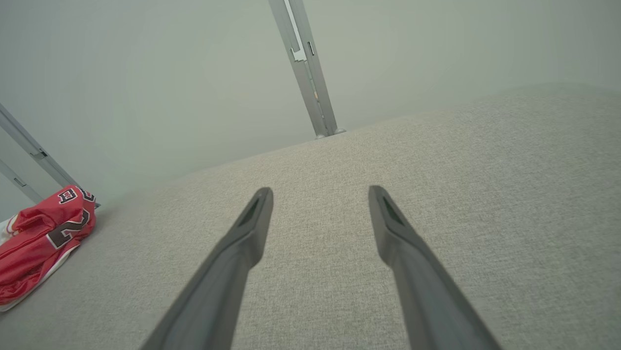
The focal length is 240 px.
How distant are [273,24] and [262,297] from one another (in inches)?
25.27

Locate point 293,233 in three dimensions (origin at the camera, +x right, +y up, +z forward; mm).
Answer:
(-19, -65, 269)

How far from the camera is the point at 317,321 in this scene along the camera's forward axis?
189 millimetres

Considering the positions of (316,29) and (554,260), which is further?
(316,29)

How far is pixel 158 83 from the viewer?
70.9 centimetres

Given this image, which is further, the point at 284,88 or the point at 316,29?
the point at 284,88

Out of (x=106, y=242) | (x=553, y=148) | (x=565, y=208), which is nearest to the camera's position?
(x=565, y=208)

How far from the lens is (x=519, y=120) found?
0.318 m

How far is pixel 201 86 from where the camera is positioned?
0.712 meters

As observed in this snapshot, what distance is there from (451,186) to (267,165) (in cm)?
28.5

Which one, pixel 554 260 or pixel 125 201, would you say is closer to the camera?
pixel 554 260

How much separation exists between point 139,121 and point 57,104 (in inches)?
10.43

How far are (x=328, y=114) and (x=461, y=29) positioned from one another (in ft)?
1.344

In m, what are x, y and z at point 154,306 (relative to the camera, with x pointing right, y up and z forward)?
(-0.165, -0.140, 0.252)

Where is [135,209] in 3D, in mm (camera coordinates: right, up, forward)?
(-337, -66, 464)

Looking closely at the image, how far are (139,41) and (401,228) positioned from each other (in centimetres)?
84.4

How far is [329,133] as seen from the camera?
0.793 metres

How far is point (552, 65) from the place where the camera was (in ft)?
2.108

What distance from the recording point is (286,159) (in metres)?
0.425

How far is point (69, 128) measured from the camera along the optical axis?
798 millimetres

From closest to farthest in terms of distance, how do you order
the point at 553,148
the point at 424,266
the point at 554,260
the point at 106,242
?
the point at 424,266 → the point at 554,260 → the point at 553,148 → the point at 106,242

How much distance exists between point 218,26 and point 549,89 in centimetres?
71.5

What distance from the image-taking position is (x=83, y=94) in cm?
73.1
